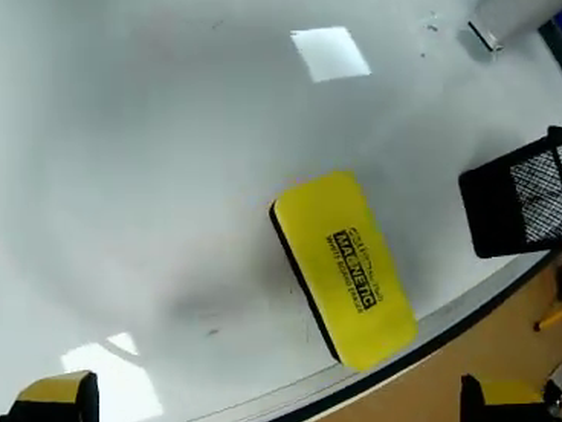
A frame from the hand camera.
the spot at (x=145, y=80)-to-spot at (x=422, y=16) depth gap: 7.6 centimetres.
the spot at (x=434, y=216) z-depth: 22.0 centimetres.
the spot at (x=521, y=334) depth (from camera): 113.5 centimetres.
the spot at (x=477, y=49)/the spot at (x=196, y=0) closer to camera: The spot at (x=196, y=0).
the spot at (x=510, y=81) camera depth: 28.8 centimetres.
